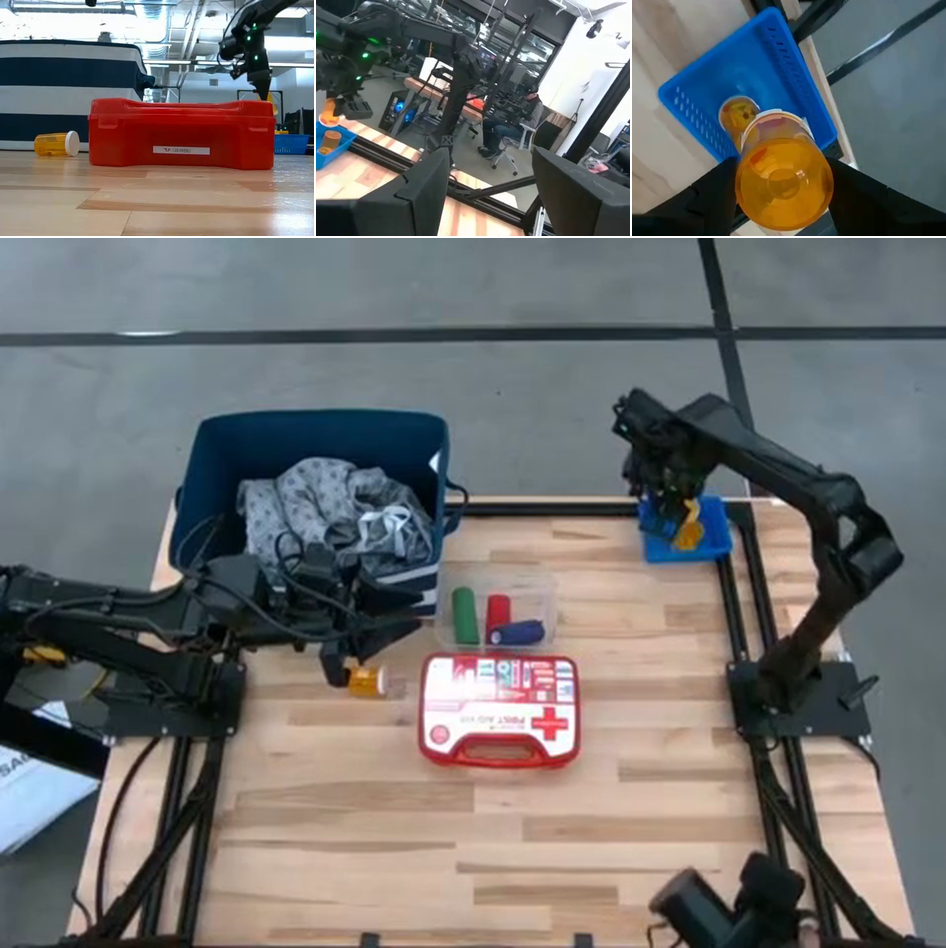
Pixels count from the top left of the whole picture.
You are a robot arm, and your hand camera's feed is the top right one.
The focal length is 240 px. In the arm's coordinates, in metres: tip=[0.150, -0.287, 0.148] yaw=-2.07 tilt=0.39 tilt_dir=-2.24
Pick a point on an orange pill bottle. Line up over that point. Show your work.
Orange pill bottle: at (783, 182)
Spot straight below the gripper: (781, 166)
Offset right in the picture ≈ -0.008 m
Offset up in the picture ≈ 0.005 m, ignoring height (the point only appears below the landing spot because of the viewpoint)
Picture right, in the arm's axes = (cos(yaw), sin(yaw)) = (cos(-2.07), sin(-2.07)) = (-0.479, -0.878)
Picture up, in the arm's axes = (-sin(yaw), cos(yaw)) = (0.878, -0.479)
Move = offset right × picture right + offset up × picture up = -0.008 × (-0.479, -0.878) + 0.005 × (0.878, -0.479) = (0.008, 0.005) m
Goal = tip + move = (0.150, -0.287) + (0.008, 0.005) = (0.158, -0.282) m
Distance to move = √(0.008² + 0.005²) = 0.009 m
Lined up before moving (within 0.02 m)? 0.009 < 0.02, so yes
